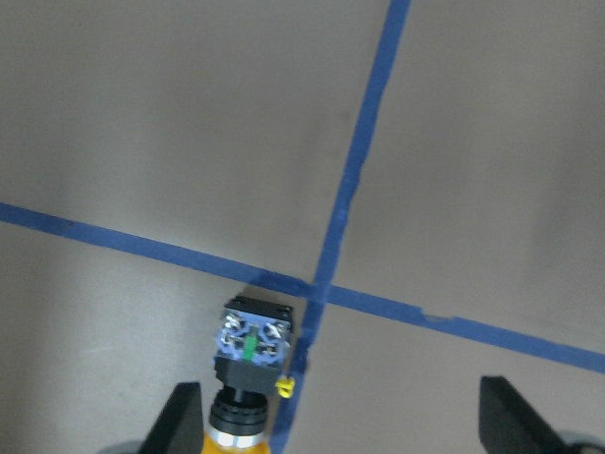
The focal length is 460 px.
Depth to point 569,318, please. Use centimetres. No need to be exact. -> 23 cm.
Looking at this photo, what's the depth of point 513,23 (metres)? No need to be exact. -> 0.22 m.
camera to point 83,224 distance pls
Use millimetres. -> 244 mm.
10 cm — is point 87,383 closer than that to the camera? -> No.
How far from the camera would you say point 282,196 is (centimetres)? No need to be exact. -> 24 cm.
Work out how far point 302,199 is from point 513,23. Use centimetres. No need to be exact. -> 14 cm.
